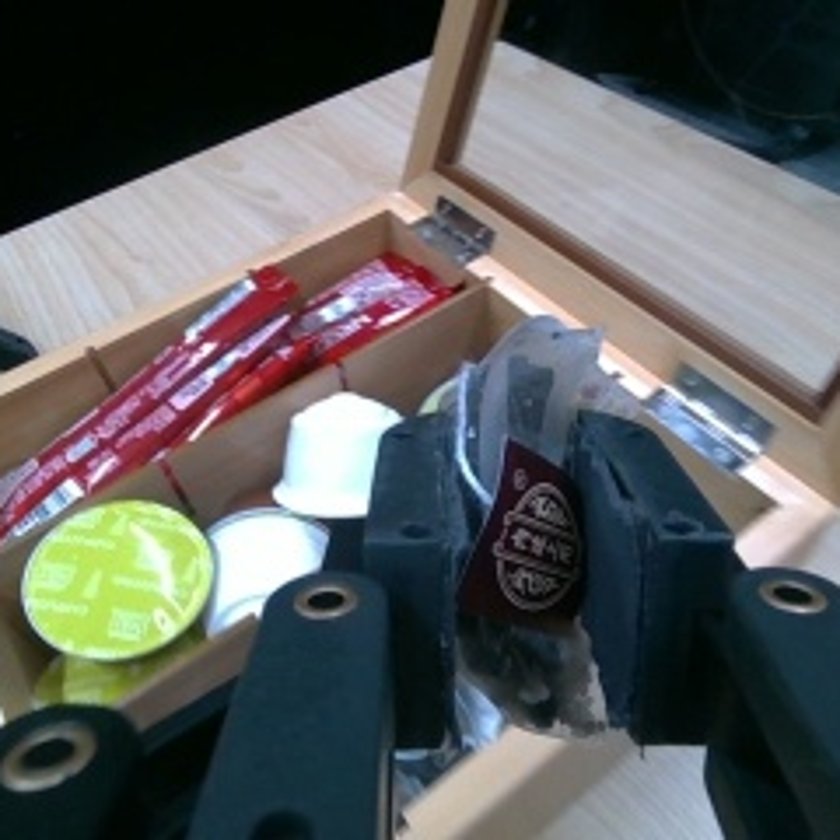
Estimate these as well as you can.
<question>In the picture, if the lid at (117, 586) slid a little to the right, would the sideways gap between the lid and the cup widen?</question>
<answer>no</answer>
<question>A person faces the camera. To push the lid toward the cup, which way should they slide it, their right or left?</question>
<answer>left</answer>
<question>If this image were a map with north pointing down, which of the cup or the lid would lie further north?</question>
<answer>the lid</answer>
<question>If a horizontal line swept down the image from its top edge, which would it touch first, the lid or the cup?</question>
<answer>the cup</answer>
